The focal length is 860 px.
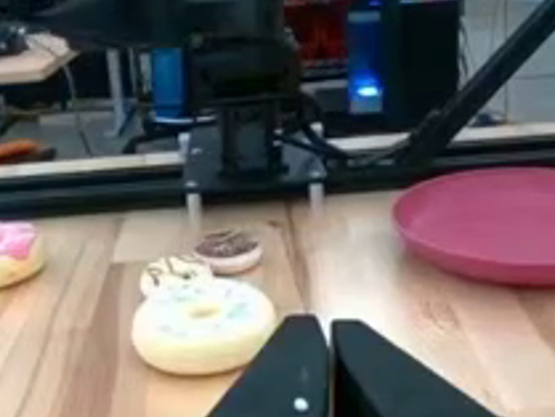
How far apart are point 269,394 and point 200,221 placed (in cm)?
63.4

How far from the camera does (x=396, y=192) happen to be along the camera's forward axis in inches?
29.25

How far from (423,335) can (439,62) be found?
7.852 feet

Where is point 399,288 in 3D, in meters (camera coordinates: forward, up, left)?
(0.566, -0.052, -0.079)

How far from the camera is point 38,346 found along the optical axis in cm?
52.3

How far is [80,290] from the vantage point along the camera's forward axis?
0.596 m

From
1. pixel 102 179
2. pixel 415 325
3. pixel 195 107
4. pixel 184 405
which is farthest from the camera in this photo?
pixel 102 179

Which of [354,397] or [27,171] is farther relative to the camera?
[27,171]

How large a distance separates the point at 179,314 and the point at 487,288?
7.83 inches

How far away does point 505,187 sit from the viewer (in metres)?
0.689

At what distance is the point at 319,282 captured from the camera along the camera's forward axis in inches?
22.96

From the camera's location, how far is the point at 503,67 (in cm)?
71.6

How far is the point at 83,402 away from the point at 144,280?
0.131 m

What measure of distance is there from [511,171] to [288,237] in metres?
0.191

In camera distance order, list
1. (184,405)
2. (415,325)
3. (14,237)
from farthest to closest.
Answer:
(14,237), (415,325), (184,405)

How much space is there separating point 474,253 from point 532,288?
4.4 cm

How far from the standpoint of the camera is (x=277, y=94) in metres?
0.734

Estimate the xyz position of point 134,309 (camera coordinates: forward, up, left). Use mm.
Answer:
(563, -66, 95)

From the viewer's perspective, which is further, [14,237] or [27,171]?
[27,171]

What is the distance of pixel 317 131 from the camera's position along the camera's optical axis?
0.823 metres

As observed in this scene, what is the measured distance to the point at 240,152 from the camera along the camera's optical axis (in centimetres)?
74.6

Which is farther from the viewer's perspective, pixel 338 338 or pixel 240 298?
pixel 240 298

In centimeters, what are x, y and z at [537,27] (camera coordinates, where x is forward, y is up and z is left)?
(70.6, 14.6, -21.0)
